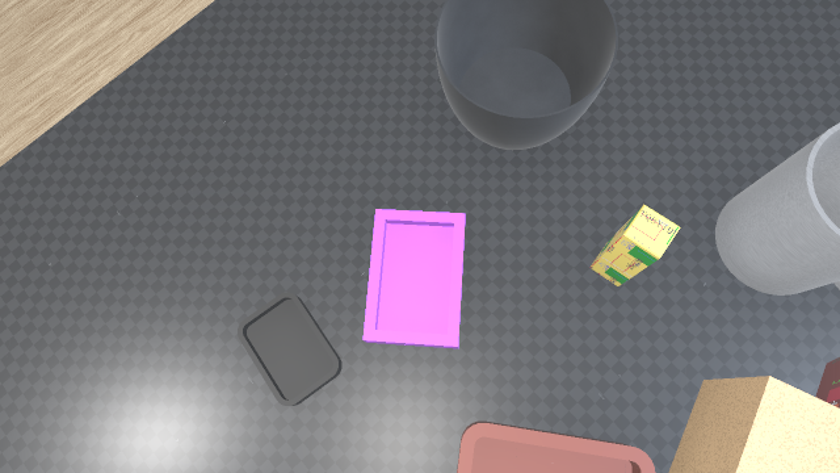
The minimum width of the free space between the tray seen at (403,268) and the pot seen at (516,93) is 55 millimetres.
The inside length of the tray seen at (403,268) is 80 millimetres.
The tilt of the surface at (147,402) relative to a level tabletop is 0 degrees.
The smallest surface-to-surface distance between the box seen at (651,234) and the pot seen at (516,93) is 75 millimetres.
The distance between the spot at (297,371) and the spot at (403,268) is 105 millimetres.
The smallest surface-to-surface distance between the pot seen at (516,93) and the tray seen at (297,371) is 174 millimetres.
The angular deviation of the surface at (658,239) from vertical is 90 degrees.
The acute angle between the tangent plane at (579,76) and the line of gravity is 18 degrees.
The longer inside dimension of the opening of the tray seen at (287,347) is 64 millimetres.
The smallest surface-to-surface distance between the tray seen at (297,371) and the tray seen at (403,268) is 22 millimetres.
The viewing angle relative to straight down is 16 degrees.
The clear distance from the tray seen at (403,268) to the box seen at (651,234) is 92 millimetres.
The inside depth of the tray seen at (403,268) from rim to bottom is 10 millimetres.
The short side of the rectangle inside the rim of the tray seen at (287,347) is 43 millimetres.
